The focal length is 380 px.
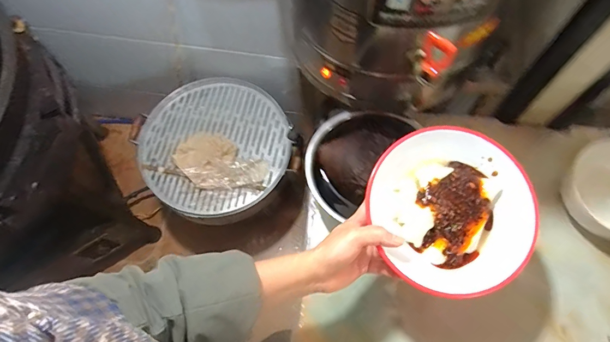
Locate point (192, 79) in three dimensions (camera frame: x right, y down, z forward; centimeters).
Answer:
(-37.3, -30.4, 126.1)

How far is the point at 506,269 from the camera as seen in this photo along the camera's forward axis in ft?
1.461

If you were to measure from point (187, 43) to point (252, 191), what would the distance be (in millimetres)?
492

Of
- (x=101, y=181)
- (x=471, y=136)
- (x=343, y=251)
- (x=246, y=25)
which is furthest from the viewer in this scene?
(x=101, y=181)

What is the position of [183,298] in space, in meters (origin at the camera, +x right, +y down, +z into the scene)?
(-0.123, 0.129, 0.387)

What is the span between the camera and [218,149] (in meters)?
1.138

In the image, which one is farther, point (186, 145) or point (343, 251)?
point (186, 145)

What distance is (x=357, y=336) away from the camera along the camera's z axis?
55.4cm

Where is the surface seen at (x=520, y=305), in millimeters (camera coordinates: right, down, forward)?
(318, 198, 562)

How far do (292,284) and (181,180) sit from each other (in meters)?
0.789

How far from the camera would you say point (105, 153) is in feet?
5.487

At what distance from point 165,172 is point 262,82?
43.6 cm

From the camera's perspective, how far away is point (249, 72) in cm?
125.9

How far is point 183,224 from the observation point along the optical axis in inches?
61.42

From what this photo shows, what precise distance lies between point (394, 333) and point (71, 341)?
1.509 feet

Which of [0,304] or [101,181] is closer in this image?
[0,304]

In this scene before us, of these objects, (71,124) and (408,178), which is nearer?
(408,178)

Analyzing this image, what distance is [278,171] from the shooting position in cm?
111.7

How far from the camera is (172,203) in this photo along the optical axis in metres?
1.074

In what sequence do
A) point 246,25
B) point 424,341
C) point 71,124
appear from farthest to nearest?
point 246,25 > point 71,124 > point 424,341

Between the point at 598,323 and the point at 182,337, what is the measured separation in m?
0.596

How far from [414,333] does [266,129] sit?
775 mm

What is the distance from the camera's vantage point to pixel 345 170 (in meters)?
0.600
